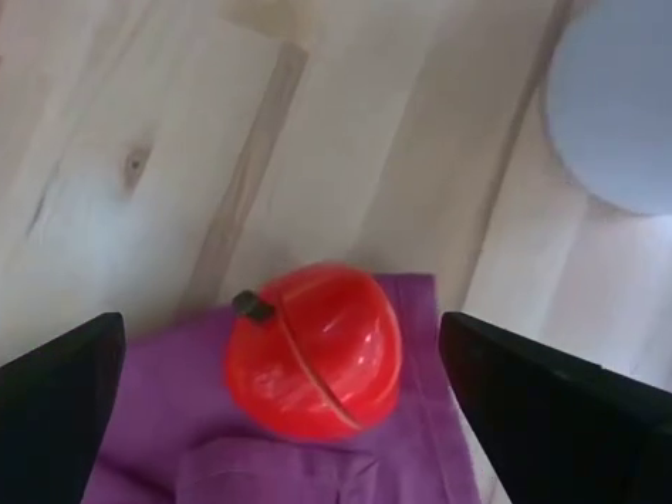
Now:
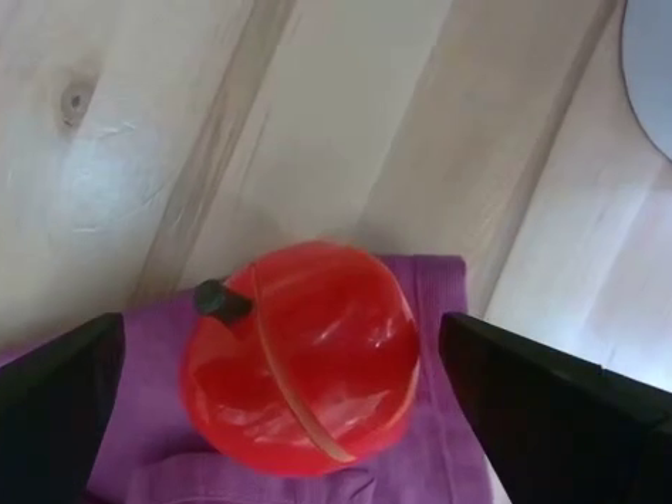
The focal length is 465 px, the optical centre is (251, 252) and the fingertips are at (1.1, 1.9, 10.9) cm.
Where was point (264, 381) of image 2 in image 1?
[286, 363]
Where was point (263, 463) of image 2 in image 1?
[287, 427]
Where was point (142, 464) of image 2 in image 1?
[190, 449]
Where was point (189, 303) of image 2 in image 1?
[229, 309]
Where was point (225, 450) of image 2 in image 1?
[258, 420]
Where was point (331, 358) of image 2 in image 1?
[335, 347]
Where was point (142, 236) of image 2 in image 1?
[186, 264]
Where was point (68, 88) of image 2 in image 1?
[129, 156]
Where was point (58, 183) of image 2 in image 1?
[122, 226]
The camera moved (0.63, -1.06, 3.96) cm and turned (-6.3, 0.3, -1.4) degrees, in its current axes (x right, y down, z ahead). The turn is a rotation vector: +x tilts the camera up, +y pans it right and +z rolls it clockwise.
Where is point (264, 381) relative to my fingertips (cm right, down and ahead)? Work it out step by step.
Match in image 1: (286, 363)
Lens distortion: small
Without the rotation = (286, 363) rotated by (6.3, -0.3, 1.4) degrees = (281, 311)
Parallax in y = 311 - 381 = -70 px
Pixels from centre = 311 - 252 = 59 px
Depth = (focal length * move down - pixels from centre * move ahead) / parallax = (465 * (-1.06) - 59 * 3.96) / (-70) = (-492.9 - 233.64) / (-70) = -726.54 / (-70) = 10.4 cm
Right of the camera = (x - centre x) * depth / focal length = (264 - 251) * 10.4 / 465 = 0.3 cm
Down from the camera = (y - centre y) * depth / focal length = (381 - 252) * 10.4 / 465 = 2.9 cm
From the fingertips = (right, down, depth) - fingertips = (0.3, 2.9, 10.4) - (1.1, 1.9, 10.9) = (-0.8, 1.0, -0.5) cm
Between the fingers? yes
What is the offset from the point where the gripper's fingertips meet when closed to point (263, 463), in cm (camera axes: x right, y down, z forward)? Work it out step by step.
Match in image 1: (287, 427)
Lens distortion: small
Without the rotation = (287, 427) rotated by (6.3, -0.3, 1.4) degrees = (280, 371)
Parallax in y = 371 - 463 = -92 px
Pixels from centre = 371 - 252 = 119 px
Depth = (focal length * move down - pixels from centre * move ahead) / parallax = (465 * (-1.06) - 119 * 3.96) / (-92) = (-492.9 - 471.24) / (-92) = -964.14 / (-92) = 10.5 cm
Right of the camera = (x - centre x) * depth / focal length = (263 - 251) * 10.5 / 465 = 0.3 cm
Down from the camera = (y - centre y) * depth / focal length = (463 - 252) * 10.5 / 465 = 4.8 cm
From the fingertips = (right, down, depth) - fingertips = (0.3, 4.8, 10.5) - (1.1, 1.9, 10.9) = (-0.8, 2.9, -0.4) cm
Between the fingers? no
